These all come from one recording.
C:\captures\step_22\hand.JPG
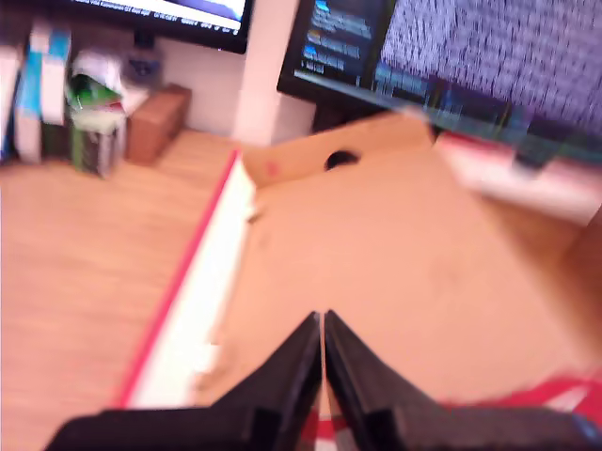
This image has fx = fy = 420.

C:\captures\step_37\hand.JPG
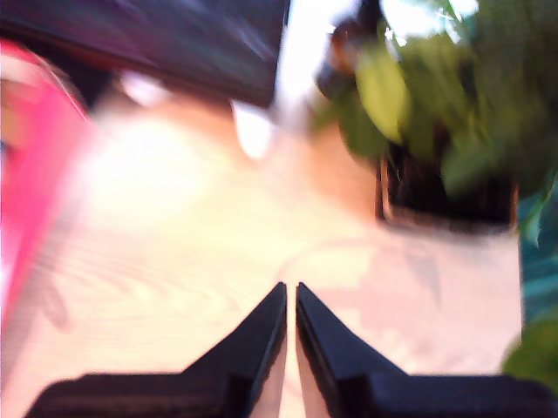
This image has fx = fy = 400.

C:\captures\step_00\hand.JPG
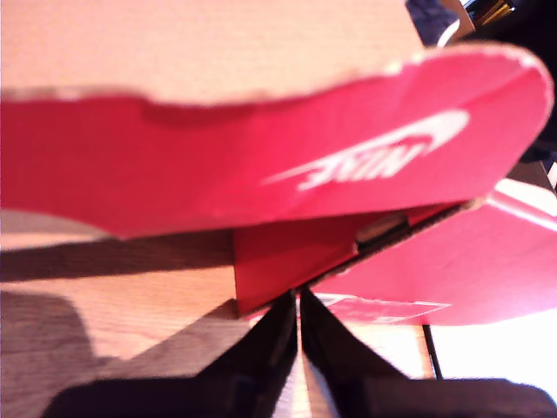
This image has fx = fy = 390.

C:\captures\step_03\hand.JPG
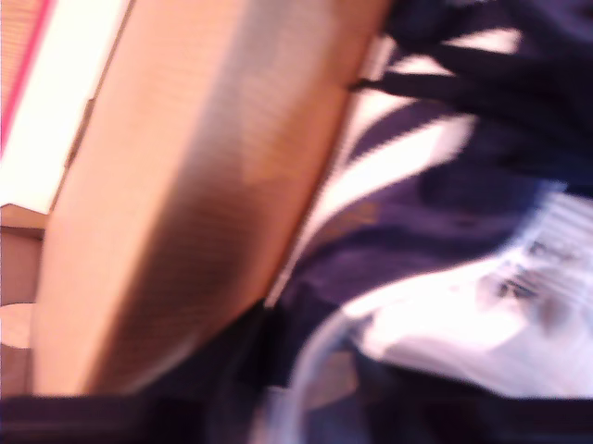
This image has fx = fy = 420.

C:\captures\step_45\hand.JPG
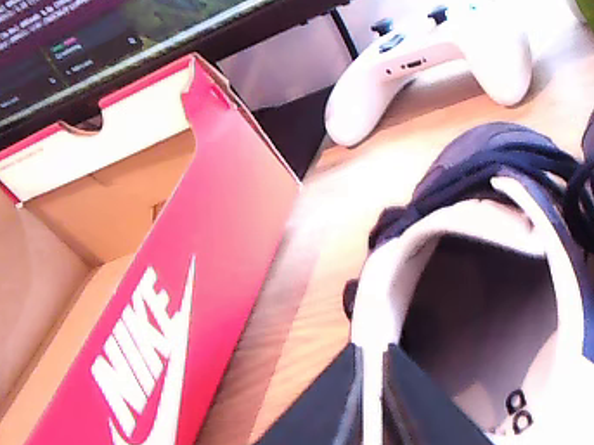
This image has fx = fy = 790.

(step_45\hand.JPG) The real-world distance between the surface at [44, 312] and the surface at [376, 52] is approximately 310 mm.
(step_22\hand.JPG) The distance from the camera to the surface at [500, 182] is 483 mm.
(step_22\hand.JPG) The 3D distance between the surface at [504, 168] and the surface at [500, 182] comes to 17 mm.
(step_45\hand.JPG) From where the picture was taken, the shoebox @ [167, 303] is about 404 mm away.
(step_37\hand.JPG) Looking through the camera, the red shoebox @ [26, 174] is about 313 mm away.
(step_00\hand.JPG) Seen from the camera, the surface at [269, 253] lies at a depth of 156 mm.
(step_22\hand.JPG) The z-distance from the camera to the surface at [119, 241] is 352 mm.
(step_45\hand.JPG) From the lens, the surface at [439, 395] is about 109 mm away.
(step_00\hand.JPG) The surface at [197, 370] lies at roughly 155 mm from the camera.
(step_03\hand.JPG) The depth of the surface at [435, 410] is 70 mm.
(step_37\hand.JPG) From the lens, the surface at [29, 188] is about 320 mm away.
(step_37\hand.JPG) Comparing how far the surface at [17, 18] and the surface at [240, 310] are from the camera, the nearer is the surface at [17, 18].
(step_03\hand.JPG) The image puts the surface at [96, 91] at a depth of 263 mm.
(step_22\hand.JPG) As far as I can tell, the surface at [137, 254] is 345 mm from the camera.
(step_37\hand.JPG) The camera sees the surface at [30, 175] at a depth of 318 mm.
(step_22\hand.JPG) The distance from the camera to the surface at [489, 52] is 448 mm.
